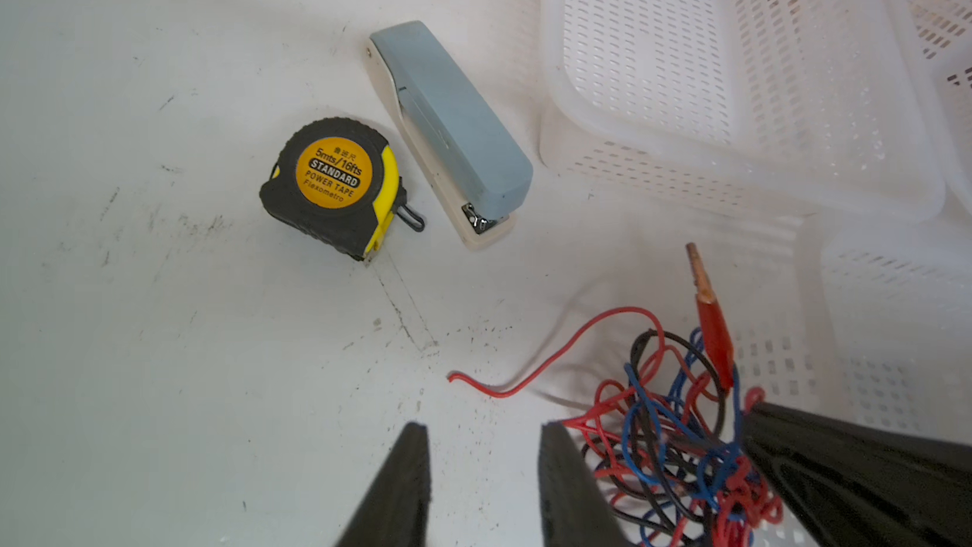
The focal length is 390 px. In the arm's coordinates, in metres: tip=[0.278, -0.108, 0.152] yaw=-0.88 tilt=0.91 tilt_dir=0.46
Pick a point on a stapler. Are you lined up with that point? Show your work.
Stapler: pixel (477, 168)
Spot straight below the gripper: (410, 427)
Error right in the picture ≈ 0.020 m
Error up in the picture ≈ 0.120 m
Picture right, in the arm's axes = (cos(yaw), sin(yaw)) = (cos(-0.88), sin(-0.88)) = (0.637, -0.771)
Picture up, in the arm's axes = (-sin(yaw), cos(yaw)) = (0.771, 0.637)
Move = error right × picture right + error up × picture up = 0.020 × (0.637, -0.771) + 0.120 × (0.771, 0.637) = (0.105, 0.061) m
Goal = tip + move = (0.278, -0.108) + (0.105, 0.061) = (0.383, -0.047) m
Length of the move = √(0.105² + 0.061²) = 0.121 m
Lined up (within 0.02 m)? 0.121 ≥ 0.02, so no
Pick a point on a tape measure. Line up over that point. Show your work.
Tape measure: pixel (332, 190)
Spot straight below the gripper: (410, 427)
Error right in the picture ≈ -0.055 m
Error up in the picture ≈ 0.114 m
Picture right, in the arm's axes = (cos(yaw), sin(yaw)) = (cos(-0.88), sin(-0.88)) = (0.637, -0.771)
Picture up, in the arm's axes = (-sin(yaw), cos(yaw)) = (0.771, 0.637)
Move = error right × picture right + error up × picture up = -0.055 × (0.637, -0.771) + 0.114 × (0.771, 0.637) = (0.053, 0.115) m
Goal = tip + move = (0.278, -0.108) + (0.053, 0.115) = (0.331, 0.007) m
Length of the move = √(0.053² + 0.115²) = 0.127 m
Lined up already (within 0.02 m)? 0.127 ≥ 0.02, so no
